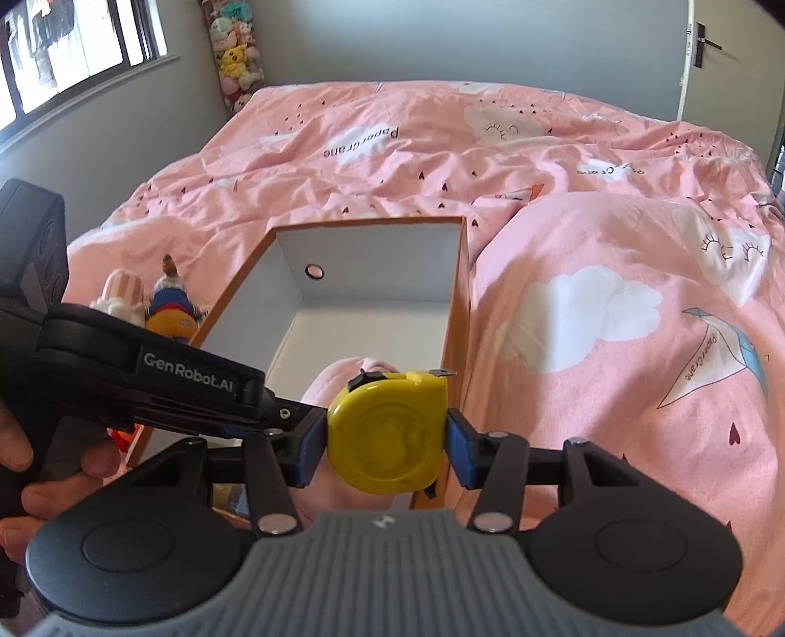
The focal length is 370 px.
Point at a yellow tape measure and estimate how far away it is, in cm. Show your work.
Location: (385, 421)
Edge pixels: (327, 431), (444, 431)
Size in pixels = 444 - 327 = 117 px
Real size ~ 4.0 cm
Distance = focal length * real size / size in pixels = 370 * 4.0 / 117 = 12.6 cm
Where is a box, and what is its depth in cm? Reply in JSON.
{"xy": [320, 295], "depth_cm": 45.5}
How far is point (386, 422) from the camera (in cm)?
12.1
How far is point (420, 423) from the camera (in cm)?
12.2
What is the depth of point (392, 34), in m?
1.420
